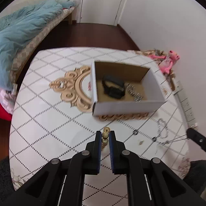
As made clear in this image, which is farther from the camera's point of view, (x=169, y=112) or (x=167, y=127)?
(x=169, y=112)

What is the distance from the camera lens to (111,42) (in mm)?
1304

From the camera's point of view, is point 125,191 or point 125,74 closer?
point 125,191

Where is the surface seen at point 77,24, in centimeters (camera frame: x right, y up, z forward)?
(-55.0, 168.3, 157.2)

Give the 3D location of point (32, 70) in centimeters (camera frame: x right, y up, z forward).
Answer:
(-24.9, 11.6, 27.0)

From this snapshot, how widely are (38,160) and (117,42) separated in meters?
1.62

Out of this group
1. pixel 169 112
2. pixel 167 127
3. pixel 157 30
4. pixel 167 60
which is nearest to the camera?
pixel 167 127

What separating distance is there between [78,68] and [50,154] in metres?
0.26

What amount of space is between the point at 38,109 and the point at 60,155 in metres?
0.13

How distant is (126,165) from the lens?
6.1 centimetres

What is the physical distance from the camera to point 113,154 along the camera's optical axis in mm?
71

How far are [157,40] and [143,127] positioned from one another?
1.09 m

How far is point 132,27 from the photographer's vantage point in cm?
127.0

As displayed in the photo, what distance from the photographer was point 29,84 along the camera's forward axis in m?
0.24

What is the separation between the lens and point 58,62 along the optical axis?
0.31 meters

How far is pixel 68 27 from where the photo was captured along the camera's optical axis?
4.753ft

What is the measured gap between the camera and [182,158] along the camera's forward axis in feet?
0.70
